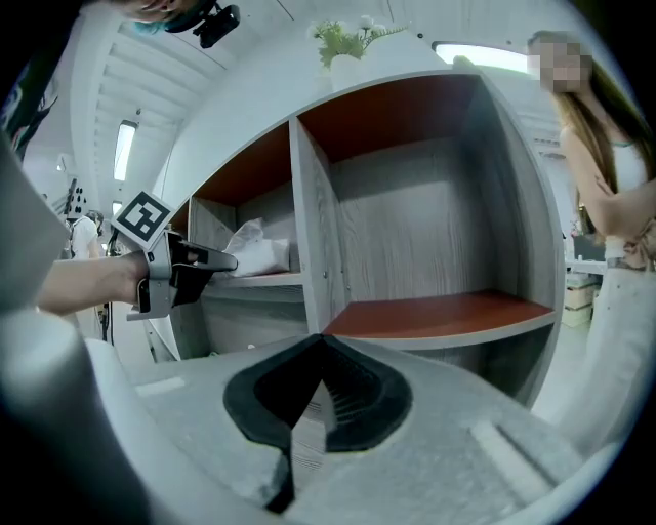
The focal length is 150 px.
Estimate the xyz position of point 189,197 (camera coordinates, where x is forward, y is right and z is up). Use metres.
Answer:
(0.284, -0.330, 0.152)

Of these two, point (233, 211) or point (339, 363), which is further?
point (233, 211)

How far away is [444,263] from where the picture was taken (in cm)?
20.7

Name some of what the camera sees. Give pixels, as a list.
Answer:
- ceiling strip light (125, 142)

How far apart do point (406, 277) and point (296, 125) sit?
0.269 metres

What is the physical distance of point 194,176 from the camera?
57.8 centimetres

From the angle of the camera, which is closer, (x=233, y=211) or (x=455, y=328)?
(x=455, y=328)

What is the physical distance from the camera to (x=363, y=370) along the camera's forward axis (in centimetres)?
6.5

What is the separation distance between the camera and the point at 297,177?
15.8cm

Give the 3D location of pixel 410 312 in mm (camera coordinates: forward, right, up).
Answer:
(172, 103, -63)

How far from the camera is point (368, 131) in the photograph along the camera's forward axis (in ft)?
0.634

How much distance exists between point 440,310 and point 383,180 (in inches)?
8.52

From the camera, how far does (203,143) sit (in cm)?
56.7

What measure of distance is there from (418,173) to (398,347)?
25.7 centimetres

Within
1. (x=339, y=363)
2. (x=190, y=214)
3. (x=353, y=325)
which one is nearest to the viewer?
(x=339, y=363)

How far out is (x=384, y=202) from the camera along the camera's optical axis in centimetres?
24.2

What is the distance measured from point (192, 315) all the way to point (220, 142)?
713 mm

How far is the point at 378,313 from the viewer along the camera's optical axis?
0.622 ft
